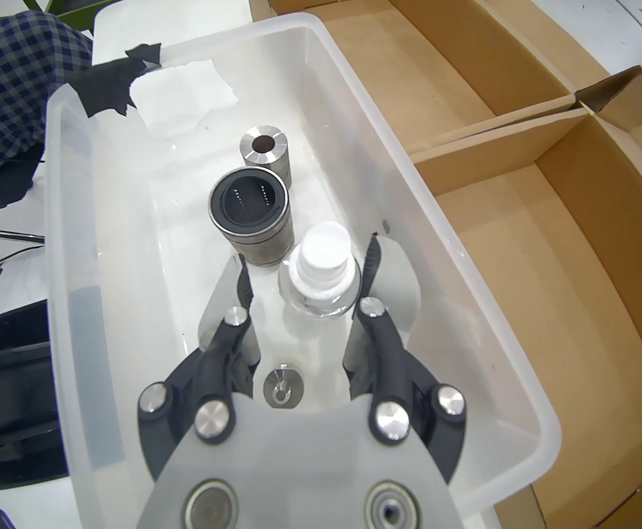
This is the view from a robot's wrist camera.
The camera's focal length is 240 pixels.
Please report the distance between the lens and pixel column 140, row 51.
(A) 27.8 centimeters (B) 14.8 centimeters
B
Please report the distance between the lens and pixel column 516, row 131.
(A) 32.5 centimeters (B) 17.2 centimeters
B
Please report the distance between the lens and pixel column 506, row 33.
(A) 5.4 centimeters (B) 10.7 centimeters (C) 41.6 centimeters (D) 21.1 centimeters
D
Please report the distance between the lens and pixel column 150, row 176.
(A) 12.5 centimeters (B) 23.6 centimeters
B
